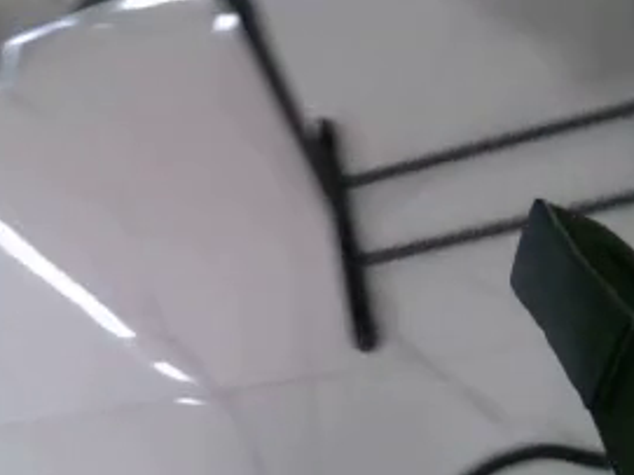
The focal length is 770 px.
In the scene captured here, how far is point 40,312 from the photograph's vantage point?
127.3 cm

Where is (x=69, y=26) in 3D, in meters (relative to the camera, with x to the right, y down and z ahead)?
(-0.527, -0.452, 1.563)

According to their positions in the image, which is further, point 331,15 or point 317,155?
point 331,15

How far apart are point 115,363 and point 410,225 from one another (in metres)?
0.514

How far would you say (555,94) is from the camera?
124.9cm

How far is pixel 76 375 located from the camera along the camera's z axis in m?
1.204

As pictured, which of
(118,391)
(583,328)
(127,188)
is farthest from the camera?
(127,188)

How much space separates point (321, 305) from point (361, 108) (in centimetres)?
35.6

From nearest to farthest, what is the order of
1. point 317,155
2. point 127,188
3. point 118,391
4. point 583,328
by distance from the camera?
point 583,328
point 317,155
point 118,391
point 127,188

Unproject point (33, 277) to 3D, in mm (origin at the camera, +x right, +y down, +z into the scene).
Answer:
(-509, 73, 1309)

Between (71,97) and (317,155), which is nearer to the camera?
(317,155)

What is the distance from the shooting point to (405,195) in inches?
48.41

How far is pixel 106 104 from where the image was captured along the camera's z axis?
1.450 m

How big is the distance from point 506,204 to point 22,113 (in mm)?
946

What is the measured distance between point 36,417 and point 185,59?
2.373 ft

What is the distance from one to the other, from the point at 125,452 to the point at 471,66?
82.9 cm

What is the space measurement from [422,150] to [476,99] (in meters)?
0.120

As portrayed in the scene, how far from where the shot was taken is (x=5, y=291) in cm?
130.8

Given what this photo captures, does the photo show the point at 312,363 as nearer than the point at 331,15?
Yes

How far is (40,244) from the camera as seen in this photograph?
133.6cm

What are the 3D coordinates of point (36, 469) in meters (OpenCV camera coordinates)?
(-0.444, 0.372, 1.146)

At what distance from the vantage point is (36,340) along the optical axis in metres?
1.249

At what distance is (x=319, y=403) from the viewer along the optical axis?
1108 millimetres
